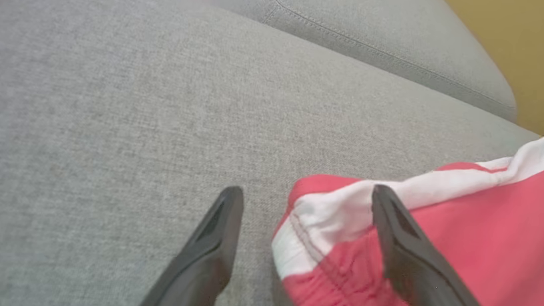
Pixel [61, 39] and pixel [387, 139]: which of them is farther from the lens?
pixel [387, 139]
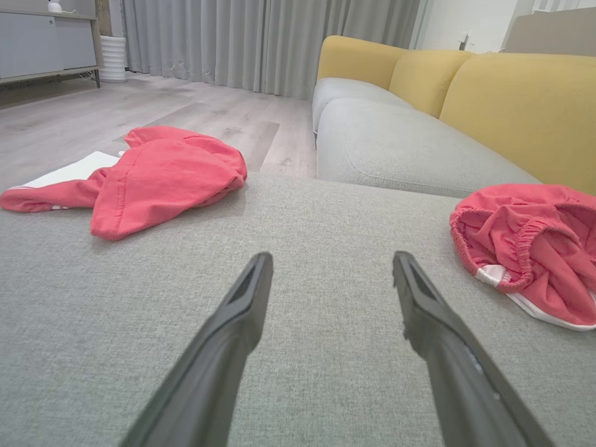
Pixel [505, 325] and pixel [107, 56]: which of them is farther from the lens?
pixel [107, 56]
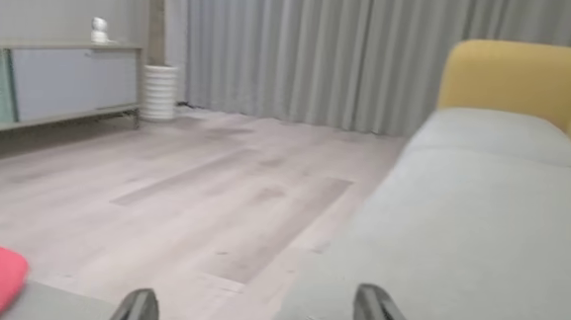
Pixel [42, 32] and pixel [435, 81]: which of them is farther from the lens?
pixel [435, 81]
